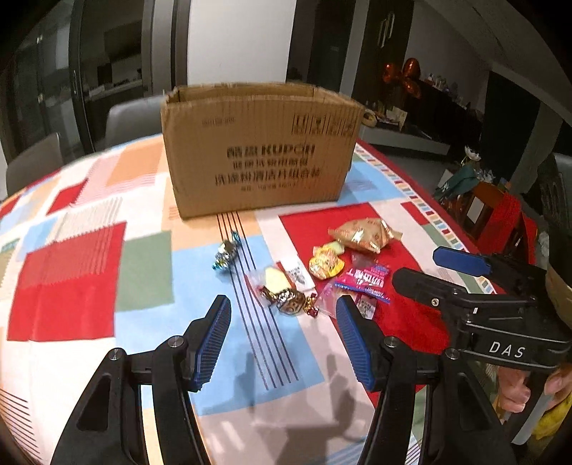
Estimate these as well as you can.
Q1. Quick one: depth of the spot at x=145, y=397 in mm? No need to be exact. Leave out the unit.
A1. 124

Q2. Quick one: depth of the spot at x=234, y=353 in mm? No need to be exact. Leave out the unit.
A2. 169

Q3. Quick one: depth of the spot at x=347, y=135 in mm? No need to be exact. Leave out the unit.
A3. 240

